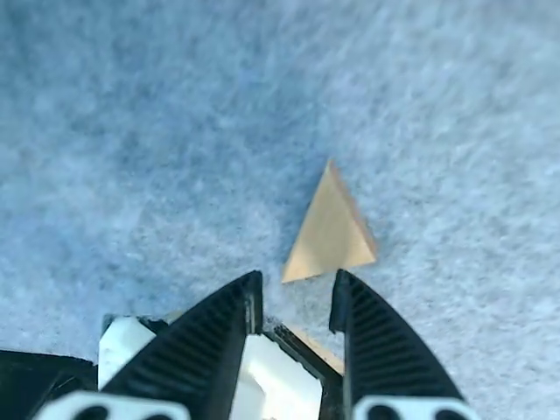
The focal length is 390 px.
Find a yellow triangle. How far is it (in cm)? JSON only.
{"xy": [333, 241], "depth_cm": 12.4}
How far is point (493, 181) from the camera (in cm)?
10.5
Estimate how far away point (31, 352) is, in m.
0.22
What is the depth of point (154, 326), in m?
0.17
